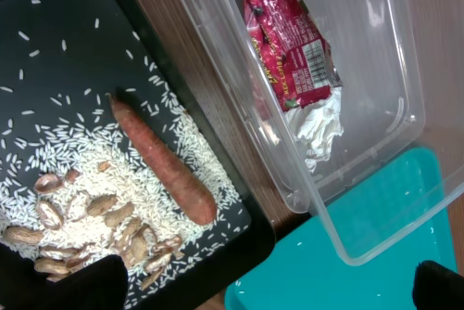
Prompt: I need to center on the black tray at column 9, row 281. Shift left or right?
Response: left

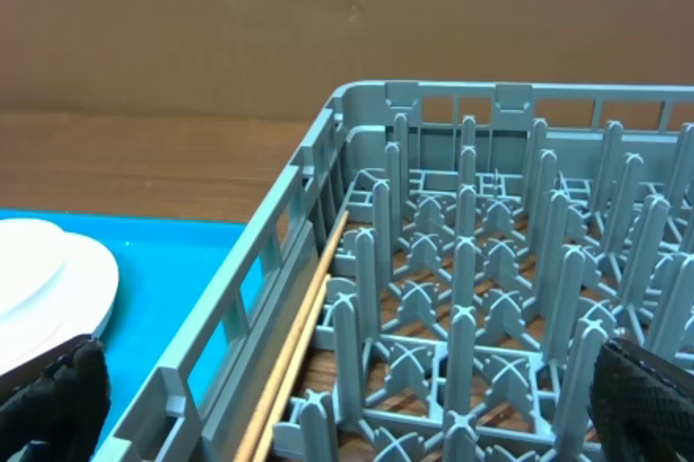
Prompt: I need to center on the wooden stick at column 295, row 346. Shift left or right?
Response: left

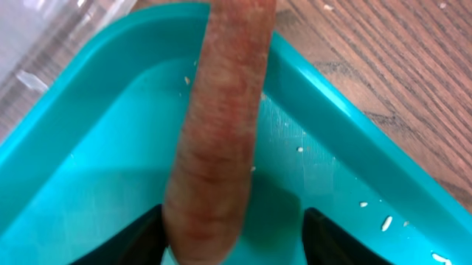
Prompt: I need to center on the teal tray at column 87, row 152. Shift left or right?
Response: left

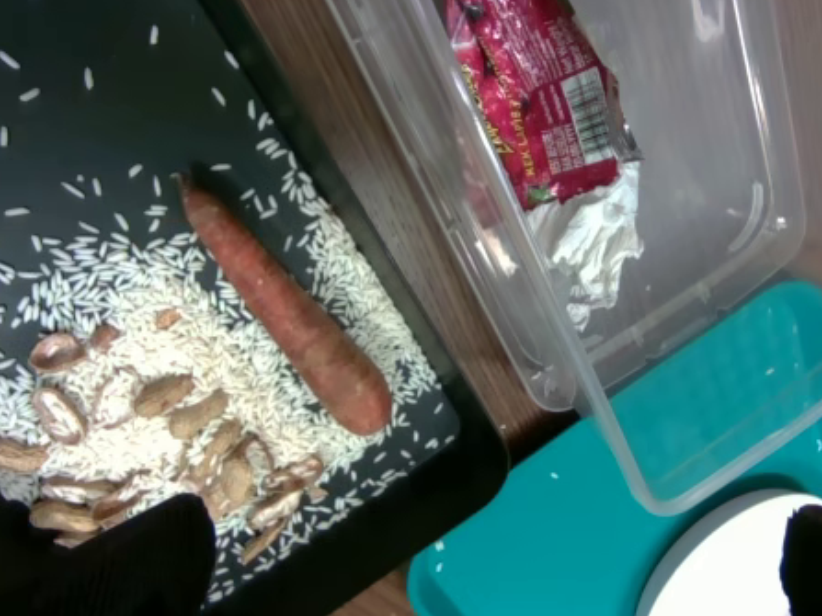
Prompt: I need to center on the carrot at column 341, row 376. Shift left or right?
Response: left

